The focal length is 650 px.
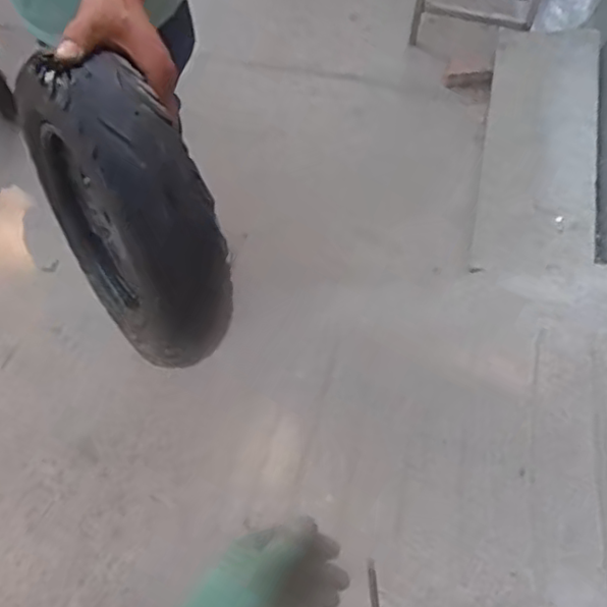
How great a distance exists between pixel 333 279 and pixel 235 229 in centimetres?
32.9

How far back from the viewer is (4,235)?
1.767 m

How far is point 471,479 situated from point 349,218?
83.1 cm

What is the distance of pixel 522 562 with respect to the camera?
1192 mm

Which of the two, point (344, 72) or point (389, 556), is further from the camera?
point (344, 72)

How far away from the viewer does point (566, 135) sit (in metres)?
1.806

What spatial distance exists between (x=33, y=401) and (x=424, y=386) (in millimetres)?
940

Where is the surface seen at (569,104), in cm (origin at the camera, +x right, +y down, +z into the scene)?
(72.7, -53.8, 185.5)

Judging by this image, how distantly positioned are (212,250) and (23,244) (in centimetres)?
136.1

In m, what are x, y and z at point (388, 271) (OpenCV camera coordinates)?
(0.220, -0.079, 1.710)

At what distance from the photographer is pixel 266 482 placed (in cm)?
142.7

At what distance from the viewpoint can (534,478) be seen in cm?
126.1

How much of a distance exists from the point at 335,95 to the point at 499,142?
0.555m

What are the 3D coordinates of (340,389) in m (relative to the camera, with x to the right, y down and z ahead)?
(0.087, 0.208, 1.531)

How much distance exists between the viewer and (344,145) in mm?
2026

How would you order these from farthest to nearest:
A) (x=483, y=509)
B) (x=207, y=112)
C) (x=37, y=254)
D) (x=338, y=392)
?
(x=207, y=112) > (x=37, y=254) > (x=338, y=392) > (x=483, y=509)

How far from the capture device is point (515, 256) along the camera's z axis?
164.2 centimetres

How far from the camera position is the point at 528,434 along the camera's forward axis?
1.310 metres

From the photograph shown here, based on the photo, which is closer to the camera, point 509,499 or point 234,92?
point 509,499

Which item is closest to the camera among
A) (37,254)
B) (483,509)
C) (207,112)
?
(483,509)

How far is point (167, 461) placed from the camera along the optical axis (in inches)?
59.12

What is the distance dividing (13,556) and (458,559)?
952 millimetres

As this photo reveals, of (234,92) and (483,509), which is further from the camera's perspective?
(234,92)
